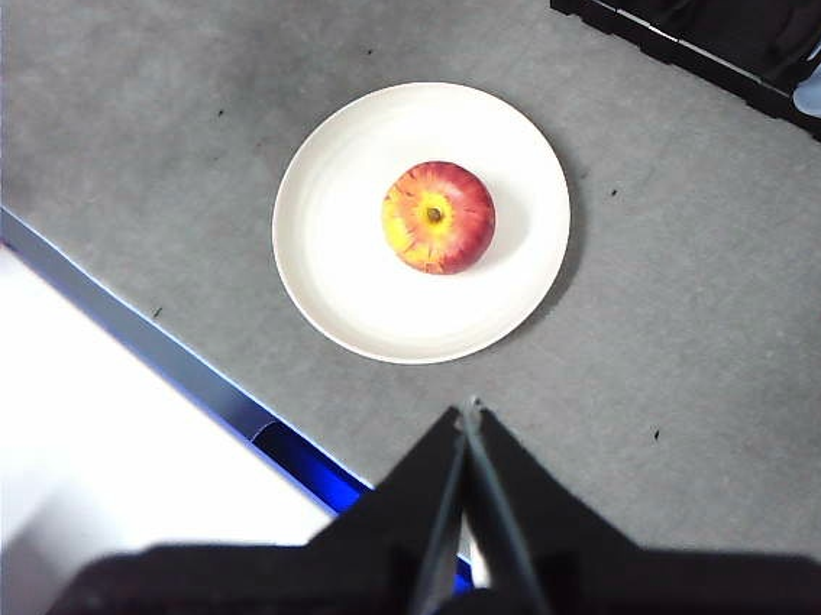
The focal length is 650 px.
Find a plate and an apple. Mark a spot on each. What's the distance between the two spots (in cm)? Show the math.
Plate: pixel (391, 311), depth ≈ 43.5 cm
Apple: pixel (439, 210), depth ≈ 39.6 cm
Offset across the image ≈ 7.1 cm
Depth offset = 43.5 - 39.6 = 3.9 cm
Distance = √(offset across the image² + depth offset²) = √(7.1² + 3.9²) = 8.1 cm
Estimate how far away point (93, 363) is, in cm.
44.5
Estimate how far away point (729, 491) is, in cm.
39.5
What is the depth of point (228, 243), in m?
0.47
